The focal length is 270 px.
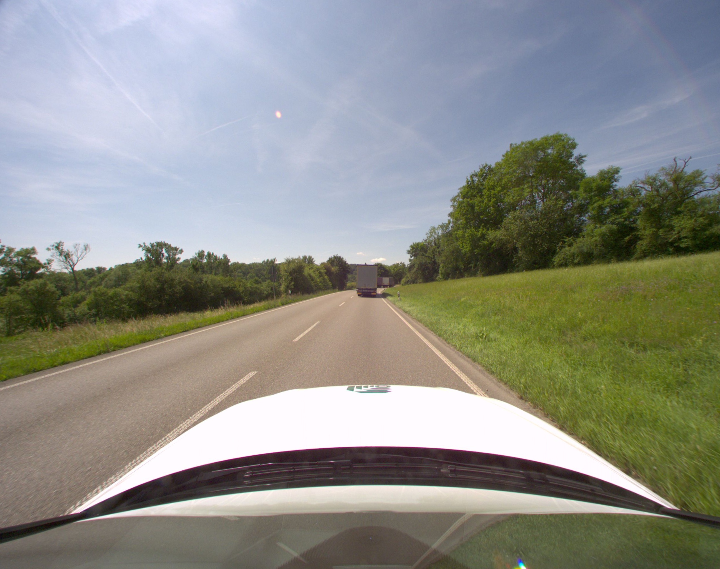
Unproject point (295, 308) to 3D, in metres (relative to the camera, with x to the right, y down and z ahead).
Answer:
(-4.51, 1.63, 17.55)

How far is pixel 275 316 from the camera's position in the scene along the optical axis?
13157 millimetres

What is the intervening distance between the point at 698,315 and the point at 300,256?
3565cm

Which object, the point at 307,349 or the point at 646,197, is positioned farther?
the point at 646,197

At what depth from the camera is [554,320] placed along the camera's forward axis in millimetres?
7653

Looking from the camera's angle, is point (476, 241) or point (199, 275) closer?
point (476, 241)

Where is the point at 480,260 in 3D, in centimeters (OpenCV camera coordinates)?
(1932, -373, 4512)

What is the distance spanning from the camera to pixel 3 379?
15.0ft

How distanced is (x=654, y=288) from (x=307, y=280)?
1369 inches

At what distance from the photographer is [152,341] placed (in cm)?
752

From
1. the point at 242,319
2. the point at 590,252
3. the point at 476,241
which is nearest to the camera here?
the point at 242,319

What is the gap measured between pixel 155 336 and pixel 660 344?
11.8 m

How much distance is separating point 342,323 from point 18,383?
792 centimetres

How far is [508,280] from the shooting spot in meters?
20.0

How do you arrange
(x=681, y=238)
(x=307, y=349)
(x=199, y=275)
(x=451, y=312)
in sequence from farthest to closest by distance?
(x=199, y=275), (x=681, y=238), (x=451, y=312), (x=307, y=349)

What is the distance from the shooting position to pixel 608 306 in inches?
306

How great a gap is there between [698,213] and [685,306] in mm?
21684

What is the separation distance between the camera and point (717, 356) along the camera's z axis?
13.3 feet

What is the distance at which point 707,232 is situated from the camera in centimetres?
1841

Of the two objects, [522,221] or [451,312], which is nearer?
[451,312]

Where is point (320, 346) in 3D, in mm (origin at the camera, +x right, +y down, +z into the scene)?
(-1121, 1562, 6704)

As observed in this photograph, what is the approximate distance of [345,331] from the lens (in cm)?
889

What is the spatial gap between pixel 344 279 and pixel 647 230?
57.9 m
